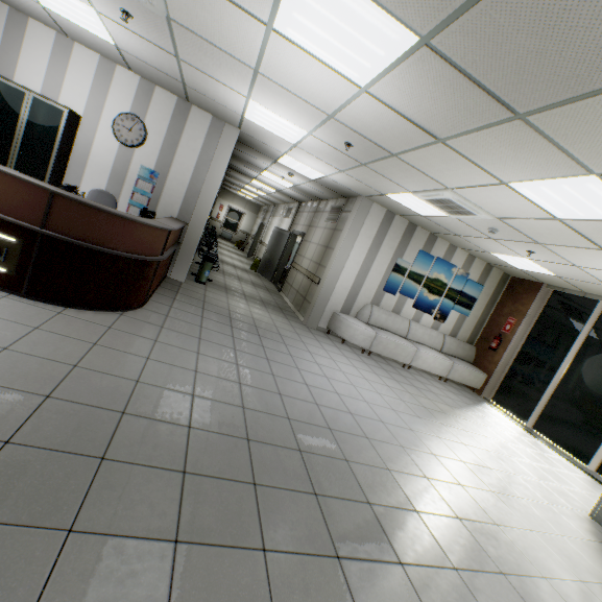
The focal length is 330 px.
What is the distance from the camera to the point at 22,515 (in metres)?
1.55

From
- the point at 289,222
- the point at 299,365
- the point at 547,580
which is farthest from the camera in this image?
the point at 289,222

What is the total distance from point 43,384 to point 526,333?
9726 mm

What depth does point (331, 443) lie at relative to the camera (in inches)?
130

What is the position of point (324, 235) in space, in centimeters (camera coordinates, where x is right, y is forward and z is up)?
(67, 921, 179)

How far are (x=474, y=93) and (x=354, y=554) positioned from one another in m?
3.46

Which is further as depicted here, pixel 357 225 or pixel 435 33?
pixel 357 225

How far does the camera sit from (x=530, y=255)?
638 centimetres

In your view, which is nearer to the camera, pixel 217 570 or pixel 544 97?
pixel 217 570

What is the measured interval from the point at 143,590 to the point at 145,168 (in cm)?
674

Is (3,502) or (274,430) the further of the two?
(274,430)

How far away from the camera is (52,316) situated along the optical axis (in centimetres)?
346

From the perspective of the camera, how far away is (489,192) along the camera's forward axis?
4.37 metres

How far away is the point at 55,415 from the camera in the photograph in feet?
7.25

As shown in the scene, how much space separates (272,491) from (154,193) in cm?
615

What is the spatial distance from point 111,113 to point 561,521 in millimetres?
9112

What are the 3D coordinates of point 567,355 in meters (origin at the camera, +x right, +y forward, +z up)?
(5.95, 7.38, -1.22)

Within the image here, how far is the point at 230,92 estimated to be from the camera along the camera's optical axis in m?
4.94

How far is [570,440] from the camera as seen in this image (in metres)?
6.79

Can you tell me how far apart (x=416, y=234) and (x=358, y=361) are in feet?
11.8

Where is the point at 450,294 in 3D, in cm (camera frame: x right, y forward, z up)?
(400, 889, 15)

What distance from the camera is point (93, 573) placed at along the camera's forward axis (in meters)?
1.44

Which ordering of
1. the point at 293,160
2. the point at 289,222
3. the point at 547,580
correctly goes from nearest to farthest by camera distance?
the point at 547,580 → the point at 293,160 → the point at 289,222
